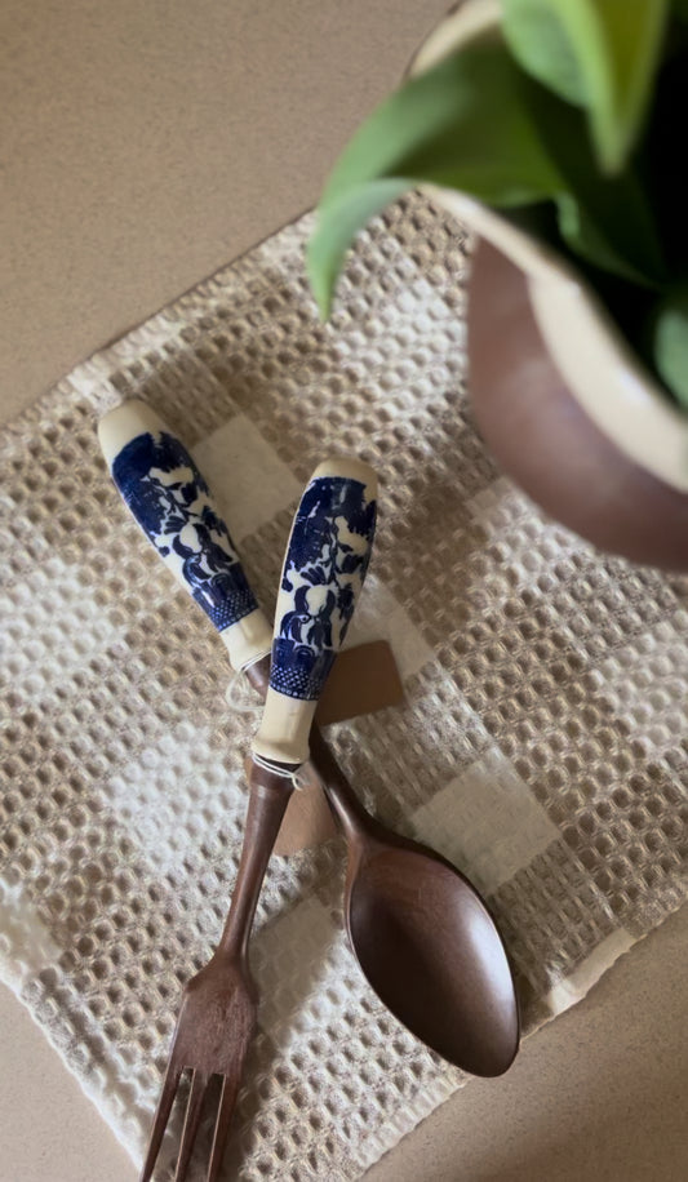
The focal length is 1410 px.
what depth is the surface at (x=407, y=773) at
521 mm
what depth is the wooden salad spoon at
504 mm
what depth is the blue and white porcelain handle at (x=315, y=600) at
484 mm
